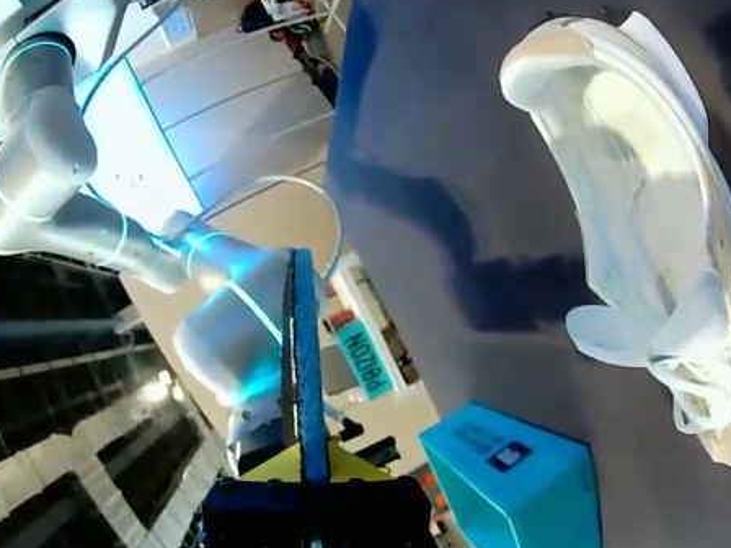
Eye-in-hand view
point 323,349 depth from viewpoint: 176.9 cm.
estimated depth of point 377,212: 70.0 cm.
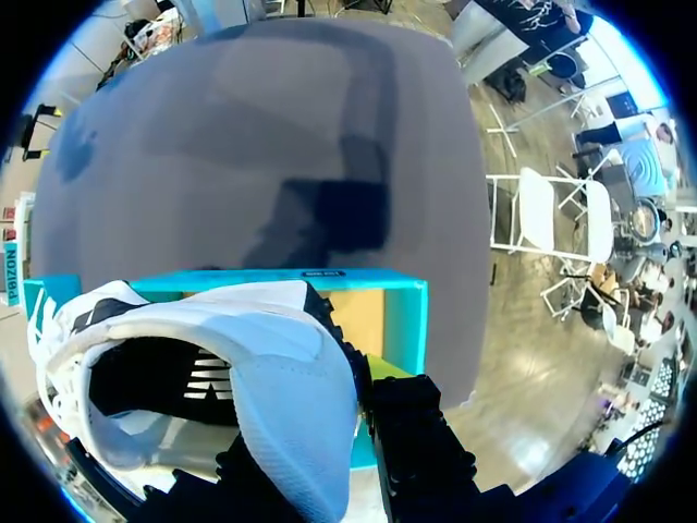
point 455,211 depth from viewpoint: 39.5 cm.
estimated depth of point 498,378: 140.6 cm.
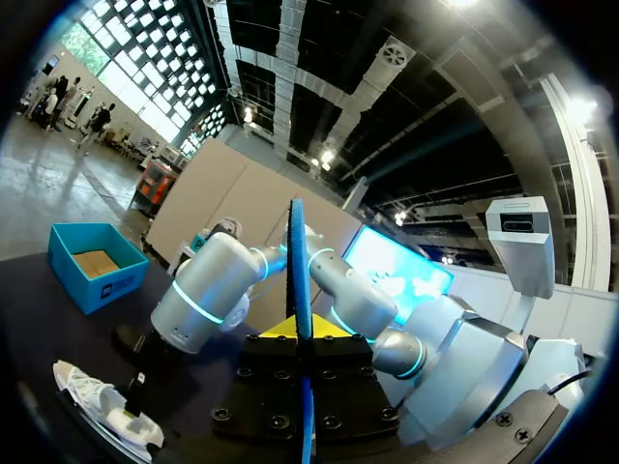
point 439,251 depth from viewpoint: 719.9 cm.
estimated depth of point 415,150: 423.0 cm.
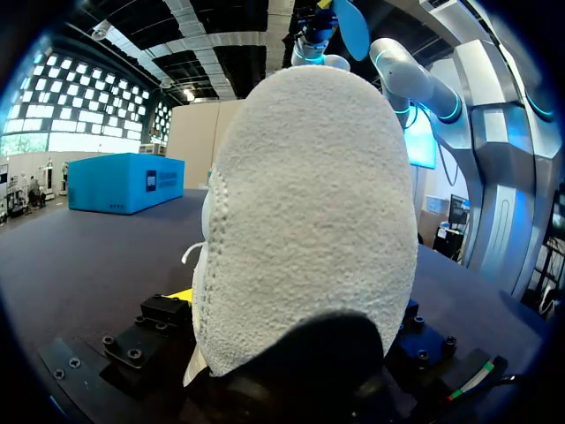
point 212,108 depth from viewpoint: 214.0 cm.
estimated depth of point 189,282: 15.0 cm.
